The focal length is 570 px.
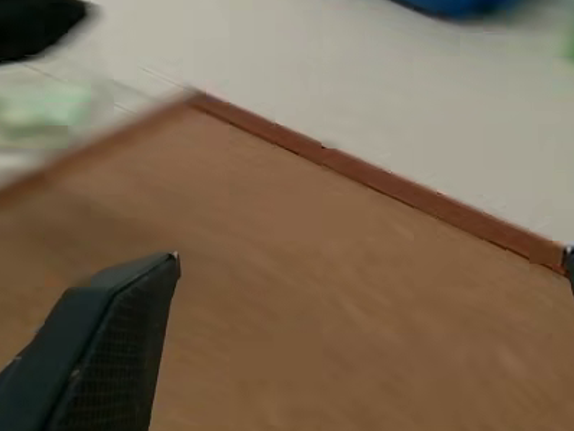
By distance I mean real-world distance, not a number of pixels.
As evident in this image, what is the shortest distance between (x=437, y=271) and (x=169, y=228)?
0.138 meters

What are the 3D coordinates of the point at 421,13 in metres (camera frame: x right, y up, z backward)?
(0.139, 0.208, -0.575)

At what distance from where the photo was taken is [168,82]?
465 millimetres

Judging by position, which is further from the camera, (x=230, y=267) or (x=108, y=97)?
(x=108, y=97)

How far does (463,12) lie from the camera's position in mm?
543

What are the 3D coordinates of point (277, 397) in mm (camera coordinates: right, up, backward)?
(-4, -70, -219)

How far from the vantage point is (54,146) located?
38.6cm

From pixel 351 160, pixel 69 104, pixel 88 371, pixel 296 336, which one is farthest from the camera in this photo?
pixel 69 104

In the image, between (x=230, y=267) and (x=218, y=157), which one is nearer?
(x=230, y=267)

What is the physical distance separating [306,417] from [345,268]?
8.0cm

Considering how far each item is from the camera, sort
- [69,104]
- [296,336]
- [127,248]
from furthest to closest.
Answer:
[69,104] → [127,248] → [296,336]

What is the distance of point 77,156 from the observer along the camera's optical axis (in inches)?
13.97

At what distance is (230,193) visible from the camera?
1.053ft

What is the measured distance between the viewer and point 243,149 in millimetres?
357

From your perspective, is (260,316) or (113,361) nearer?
(113,361)

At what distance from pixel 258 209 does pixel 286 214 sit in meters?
0.015

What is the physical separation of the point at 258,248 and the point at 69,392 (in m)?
0.222

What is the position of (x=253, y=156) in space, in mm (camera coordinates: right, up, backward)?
(-21, 37, -350)

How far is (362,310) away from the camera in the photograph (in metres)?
0.251

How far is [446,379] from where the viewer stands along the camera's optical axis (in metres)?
0.222

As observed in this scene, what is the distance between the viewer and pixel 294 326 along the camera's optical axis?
245 mm

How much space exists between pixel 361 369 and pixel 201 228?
117mm
